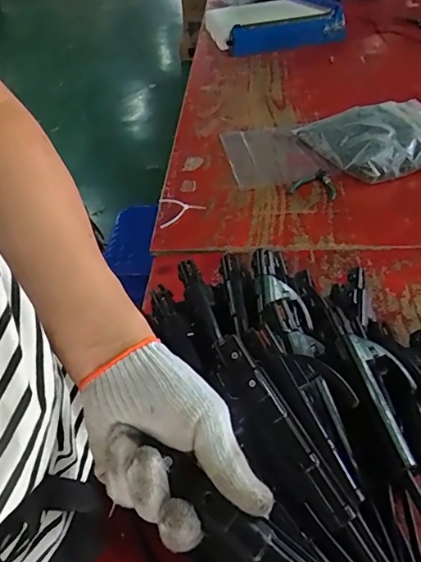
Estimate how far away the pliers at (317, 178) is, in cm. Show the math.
Opposite edges: (290, 186), (336, 195)
Physical span across the view ≈ 10.4 cm
Span in the image = sqrt((336 - 290)^2 + (195 - 186)^2) = 47 px
Focal length ≈ 460 px
Distance from the camera = focal length * physical span / span in the image = 460 * 10.4 / 47 = 101.8 cm
